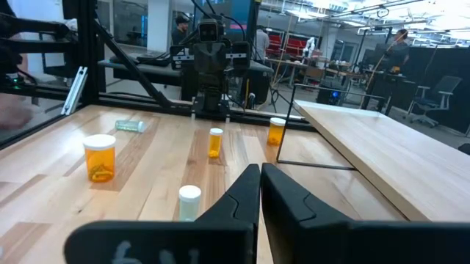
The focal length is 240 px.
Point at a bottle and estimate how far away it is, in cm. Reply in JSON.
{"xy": [129, 125], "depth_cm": 58.0}
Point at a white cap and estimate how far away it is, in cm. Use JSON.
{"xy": [97, 142], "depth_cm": 35.8}
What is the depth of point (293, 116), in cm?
87.5
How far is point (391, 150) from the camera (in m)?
0.291
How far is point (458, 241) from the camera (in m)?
0.034
